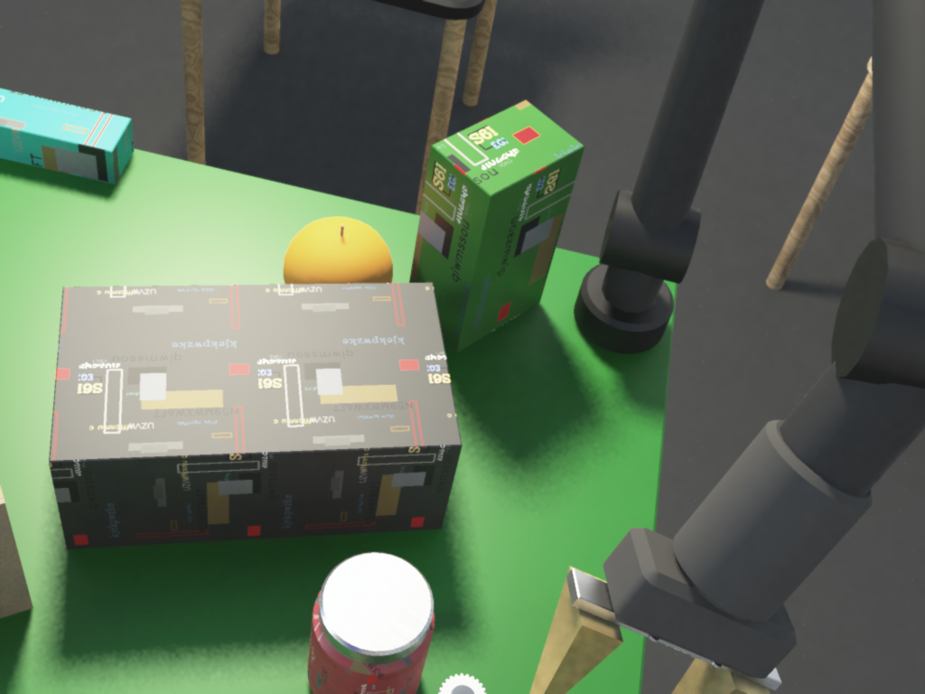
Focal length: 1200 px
Prompt: Give the depth of the spot at pixel (x=471, y=249) relative to the camera. Roughly is fine.
Response: About 841 mm.

Prompt: Give the depth of the jar located at (x=370, y=627) relative to the camera. Roughly is fine.
Response: About 661 mm.

Prompt: Give the depth of the box located at (x=250, y=413) relative to the camera. Roughly is fine.
Response: About 734 mm.

Prompt: Give the depth of the spot at pixel (x=917, y=338) relative to the camera. Roughly is fine.
Response: About 442 mm.

Prompt: Give the depth of the spot at pixel (x=390, y=454) relative to the camera. Roughly is fine.
Response: About 738 mm.

Prompt: Give the depth of the spot at pixel (x=812, y=548) relative to the camera. Roughly is fine.
Response: About 487 mm.

Prompt: What is the distance between the camera and the spot at pixel (x=908, y=417)? Roughly is fine.
Response: It's about 463 mm away.

